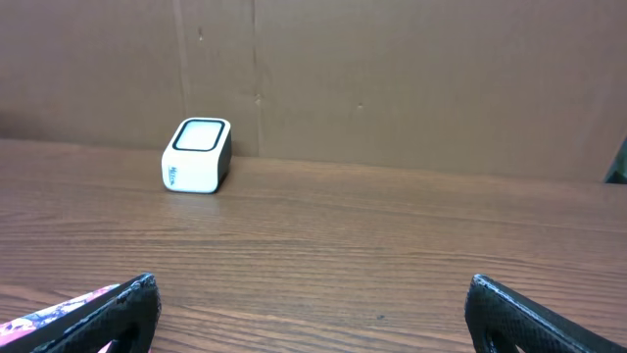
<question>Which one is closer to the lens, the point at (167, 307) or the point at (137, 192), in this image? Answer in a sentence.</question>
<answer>Between the point at (167, 307) and the point at (137, 192), the one more in the foreground is the point at (167, 307).</answer>
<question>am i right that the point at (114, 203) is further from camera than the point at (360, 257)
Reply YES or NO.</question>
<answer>YES.</answer>
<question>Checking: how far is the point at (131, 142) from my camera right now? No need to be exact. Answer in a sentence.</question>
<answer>The picture puts the point at (131, 142) at a depth of 68 centimeters.</answer>
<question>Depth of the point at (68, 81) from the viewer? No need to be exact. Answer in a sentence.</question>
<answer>The depth of the point at (68, 81) is 64 centimeters.</answer>
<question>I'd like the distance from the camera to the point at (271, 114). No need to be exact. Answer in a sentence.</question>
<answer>The point at (271, 114) lies at roughly 61 centimeters from the camera.</answer>
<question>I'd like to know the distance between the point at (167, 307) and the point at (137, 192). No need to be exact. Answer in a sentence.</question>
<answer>As the crow flies, the point at (167, 307) to the point at (137, 192) is 26 centimeters.</answer>
